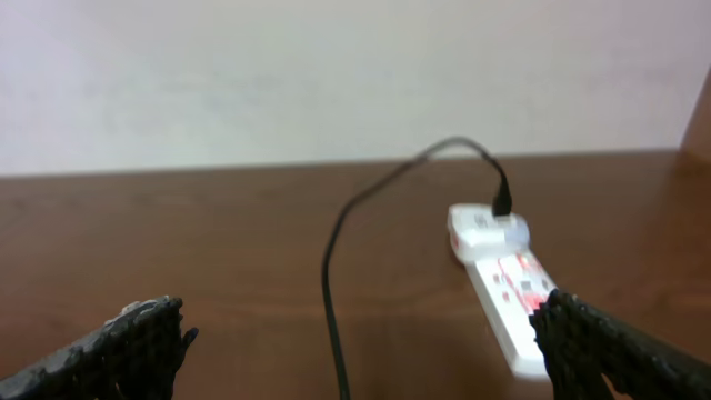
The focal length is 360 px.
Out of point <106, 58> and point <482, 363>, closest to the camera is point <482, 363>.
From where the picture was taken, point <612, 250> is about 38.0 centimeters away.
When point <530, 31> and point <161, 318> are compared by camera distance, the farther is point <530, 31>.
Of point <487, 196> and point <70, 298>, the one in front from the camera's view is point <70, 298>.
